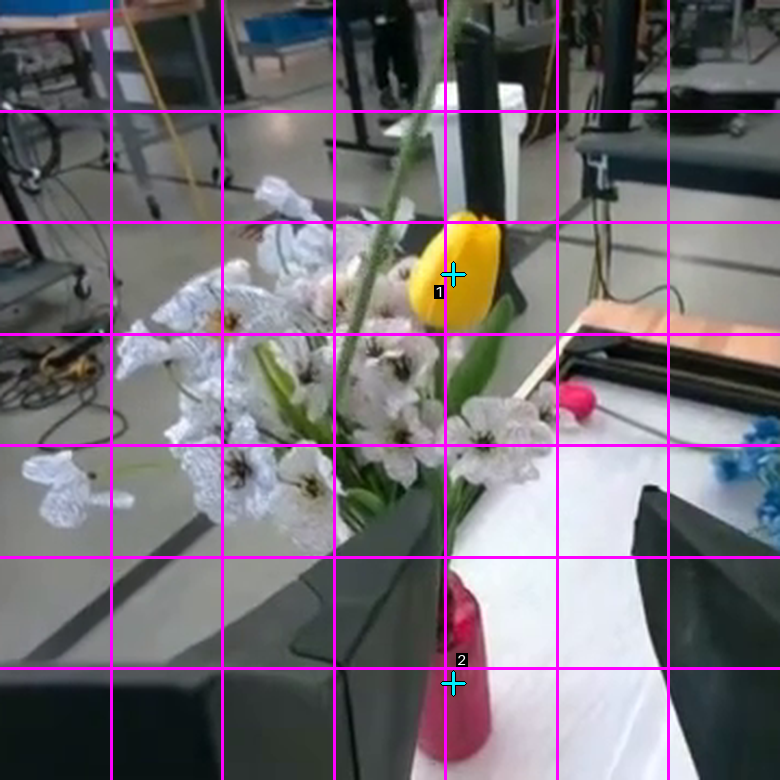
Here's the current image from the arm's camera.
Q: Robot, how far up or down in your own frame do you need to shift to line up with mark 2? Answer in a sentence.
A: In the wrist camera image, the vertical offset of mark 2 from the gripper's pointing line is 9 inches down.
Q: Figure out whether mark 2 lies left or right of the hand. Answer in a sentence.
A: Mark 2 is positioned to the gripper's left.
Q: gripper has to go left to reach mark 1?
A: yes
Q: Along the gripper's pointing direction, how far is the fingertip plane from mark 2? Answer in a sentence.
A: The axial distance from the jaws to mark 2 is 9 inches.
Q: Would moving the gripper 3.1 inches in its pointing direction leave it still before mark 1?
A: yes
